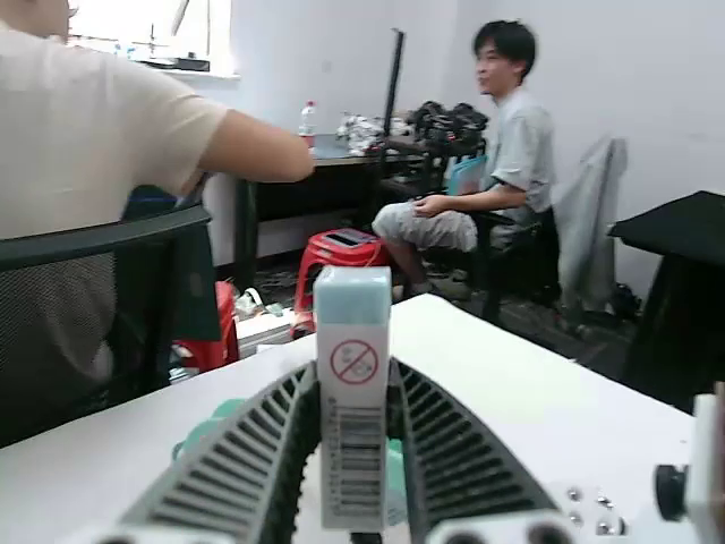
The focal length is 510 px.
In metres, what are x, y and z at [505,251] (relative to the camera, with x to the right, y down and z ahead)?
(0.542, -0.090, 1.947)

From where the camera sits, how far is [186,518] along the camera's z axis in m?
0.081

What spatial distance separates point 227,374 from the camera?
0.612 m

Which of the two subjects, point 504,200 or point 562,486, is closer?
point 562,486

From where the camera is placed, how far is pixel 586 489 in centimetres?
47.5

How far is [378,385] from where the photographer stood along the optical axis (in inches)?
4.71

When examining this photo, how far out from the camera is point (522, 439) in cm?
53.4

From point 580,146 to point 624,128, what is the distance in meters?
0.213

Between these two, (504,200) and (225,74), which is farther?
(225,74)

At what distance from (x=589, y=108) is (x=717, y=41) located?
1.884ft

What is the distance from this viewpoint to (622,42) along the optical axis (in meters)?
2.415

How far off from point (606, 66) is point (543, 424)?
2.448 meters

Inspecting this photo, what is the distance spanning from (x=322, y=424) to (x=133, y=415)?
1.618 ft

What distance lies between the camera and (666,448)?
0.533m

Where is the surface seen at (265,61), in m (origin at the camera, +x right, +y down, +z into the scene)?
(-0.504, -1.099, 2.650)

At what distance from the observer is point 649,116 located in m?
2.351

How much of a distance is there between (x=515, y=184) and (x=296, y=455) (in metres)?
1.845

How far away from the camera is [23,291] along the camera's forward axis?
482mm

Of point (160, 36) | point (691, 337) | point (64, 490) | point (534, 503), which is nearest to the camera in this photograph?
point (534, 503)

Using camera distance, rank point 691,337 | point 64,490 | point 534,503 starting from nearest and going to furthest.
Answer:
1. point 534,503
2. point 64,490
3. point 691,337

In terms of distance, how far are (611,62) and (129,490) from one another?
272.4 centimetres

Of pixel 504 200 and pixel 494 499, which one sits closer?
pixel 494 499

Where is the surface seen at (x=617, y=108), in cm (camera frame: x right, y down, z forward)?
(121.0, -79.1, 244.4)
